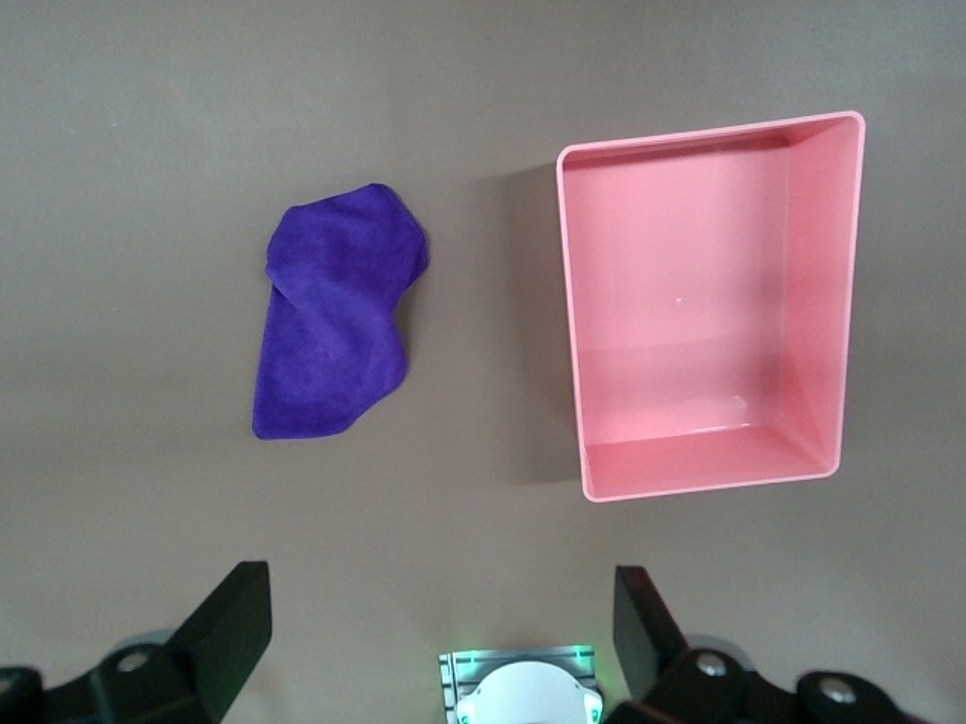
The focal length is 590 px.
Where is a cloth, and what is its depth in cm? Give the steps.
Position in the image: (335, 309)
Edges: (332, 435), (353, 190)
Apparent size = √((353 − 332)² + (435 − 190)²) = 246 px
Physical size ≈ 25.7 cm
Depth = focal length × physical size ÷ apparent size = 590 × 25.7 ÷ 246 = 61.6 cm
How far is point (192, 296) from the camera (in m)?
0.595
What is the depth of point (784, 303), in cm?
58.7
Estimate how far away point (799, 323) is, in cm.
56.6
